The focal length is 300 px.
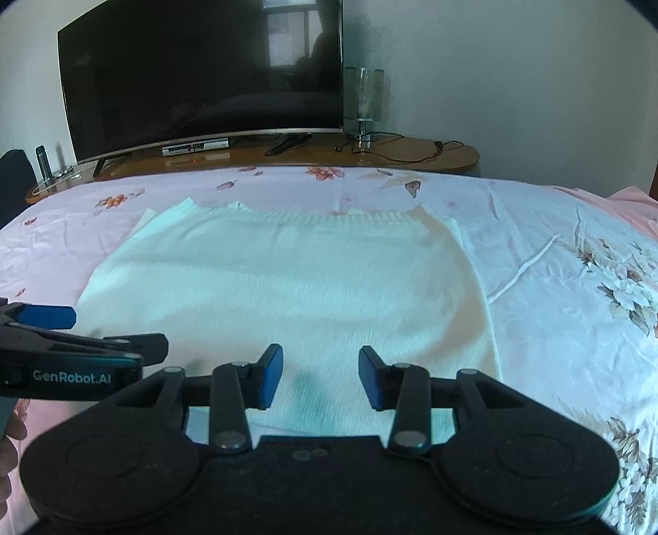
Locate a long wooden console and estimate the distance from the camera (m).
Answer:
(411,154), 0.904 m

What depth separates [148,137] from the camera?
0.95 metres

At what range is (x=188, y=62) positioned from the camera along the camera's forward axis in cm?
77.3

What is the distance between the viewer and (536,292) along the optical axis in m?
0.26

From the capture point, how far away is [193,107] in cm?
88.4

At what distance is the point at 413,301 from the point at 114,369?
22.4cm

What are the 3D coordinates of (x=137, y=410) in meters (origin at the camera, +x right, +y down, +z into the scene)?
(-0.044, 0.031, 0.059)

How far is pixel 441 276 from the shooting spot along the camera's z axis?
26.6 centimetres

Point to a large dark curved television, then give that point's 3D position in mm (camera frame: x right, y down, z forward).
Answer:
(202, 74), at (-396, -684, 805)

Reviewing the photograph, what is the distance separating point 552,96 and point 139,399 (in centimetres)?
153.1

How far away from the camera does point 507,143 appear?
1.03 meters

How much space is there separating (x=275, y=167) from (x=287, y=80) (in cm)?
49.2

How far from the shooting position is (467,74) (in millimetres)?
899

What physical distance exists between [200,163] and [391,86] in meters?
0.77

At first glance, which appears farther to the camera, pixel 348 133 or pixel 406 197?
pixel 348 133

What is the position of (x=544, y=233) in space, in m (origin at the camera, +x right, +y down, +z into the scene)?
(0.331, -0.067, 0.361)

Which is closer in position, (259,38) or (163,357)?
(163,357)

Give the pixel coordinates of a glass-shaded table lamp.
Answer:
[364,103]

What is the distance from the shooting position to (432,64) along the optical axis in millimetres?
905

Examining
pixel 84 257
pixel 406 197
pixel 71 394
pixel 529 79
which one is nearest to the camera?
pixel 71 394
